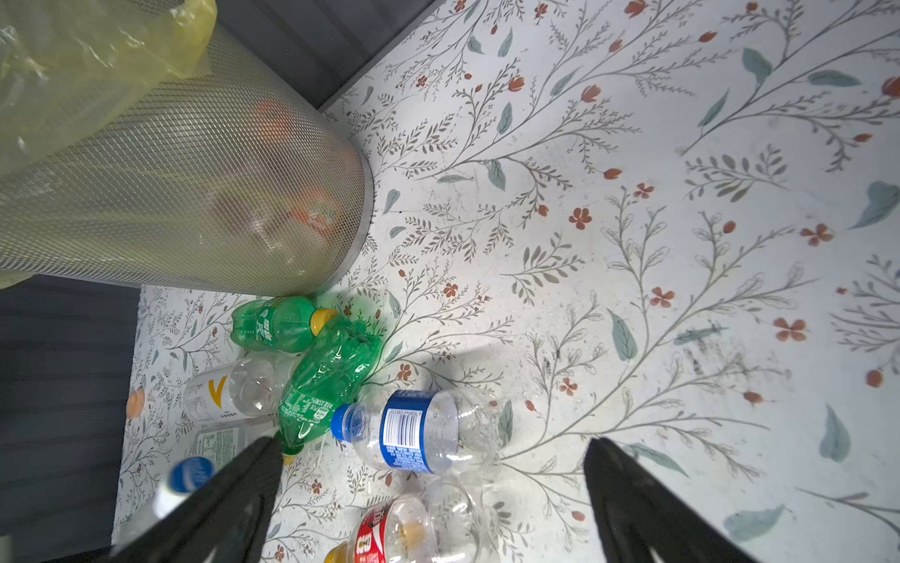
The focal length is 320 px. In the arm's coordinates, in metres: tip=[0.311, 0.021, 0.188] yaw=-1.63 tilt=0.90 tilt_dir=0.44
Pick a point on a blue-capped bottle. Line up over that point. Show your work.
Blue-capped bottle: pixel (436, 432)
Going straight down, the gripper lands at: (551, 407)
Error right in the picture ≈ -0.071 m
Error up in the picture ≈ -0.014 m
Picture right, in the arm's axes = (cos(yaw), sin(yaw)) = (cos(-1.63), sin(-1.63)) = (-0.059, -0.998)
Picture up, in the arm's axes = (-sin(yaw), cos(yaw)) = (0.998, -0.059)
Move = error right * picture right + error up * picture up = -0.071 * (-0.059, -0.998) + (-0.014) * (0.998, -0.059) = (-0.010, 0.072) m
Goal = tip + move = (0.311, 0.021) + (-0.010, 0.072) = (0.301, 0.093) m
Length of the move = sqrt((-0.010)^2 + 0.072^2) = 0.073 m
Already lined up (within 0.02 m)? 0.073 >= 0.02, so no
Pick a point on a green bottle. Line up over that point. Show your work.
Green bottle: pixel (279, 323)
Going straight down, the gripper lands at: (551, 407)
Error right in the picture ≈ -0.267 m
Error up in the picture ≈ 0.074 m
Picture right, in the arm's axes = (cos(yaw), sin(yaw)) = (cos(-1.63), sin(-1.63)) = (-0.059, -0.998)
Picture up, in the arm's axes = (-sin(yaw), cos(yaw)) = (0.998, -0.059)
Move = error right * picture right + error up * picture up = -0.267 * (-0.059, -0.998) + 0.074 * (0.998, -0.059) = (0.090, 0.262) m
Goal = tip + move = (0.311, 0.021) + (0.090, 0.262) = (0.401, 0.283) m
Length of the move = sqrt(0.090^2 + 0.262^2) = 0.277 m
Already lined up (within 0.02 m)? 0.277 >= 0.02, so no
